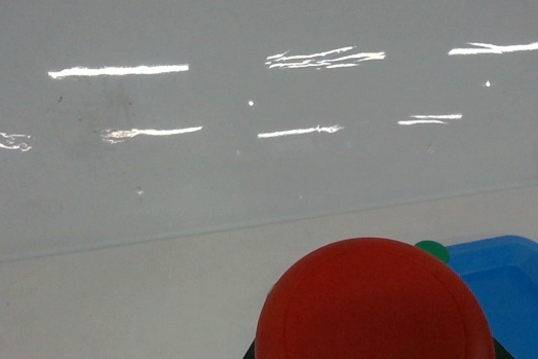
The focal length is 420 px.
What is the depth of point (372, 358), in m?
0.065
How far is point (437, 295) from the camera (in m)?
0.071
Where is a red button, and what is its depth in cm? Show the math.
Location: (376, 338)
Opposite edges: (256, 336), (492, 336)
Apparent span = 492 − 256 = 236 px
Real span ≈ 3.9 cm
Distance from the camera = focal length × real span ÷ apparent span = 420 × 3.9 ÷ 236 = 6.9 cm
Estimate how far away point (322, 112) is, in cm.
58.5
